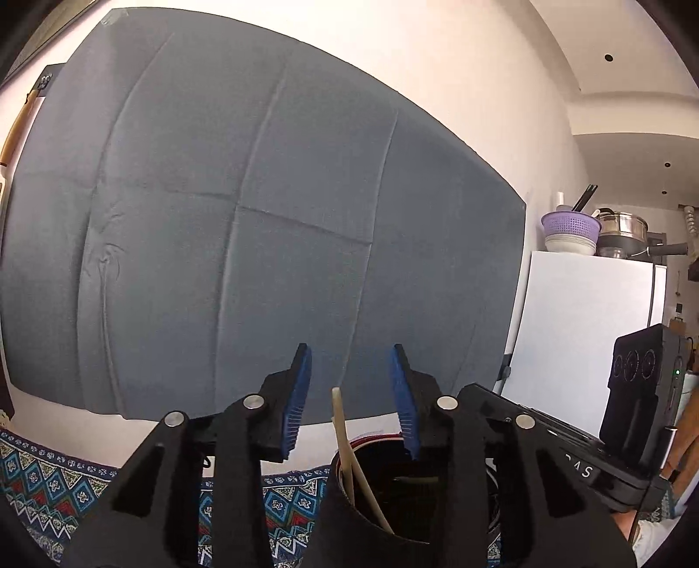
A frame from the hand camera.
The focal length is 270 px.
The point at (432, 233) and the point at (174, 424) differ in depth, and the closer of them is the point at (174, 424).
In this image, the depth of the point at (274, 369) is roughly 35.5 cm.
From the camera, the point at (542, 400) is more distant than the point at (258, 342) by 30.0 cm.
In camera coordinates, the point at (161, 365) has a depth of 27.2 cm.
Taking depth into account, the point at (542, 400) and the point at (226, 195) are 97.4 cm apart.
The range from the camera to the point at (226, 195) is 29.3 cm.
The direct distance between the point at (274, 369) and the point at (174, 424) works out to 30.5 cm.
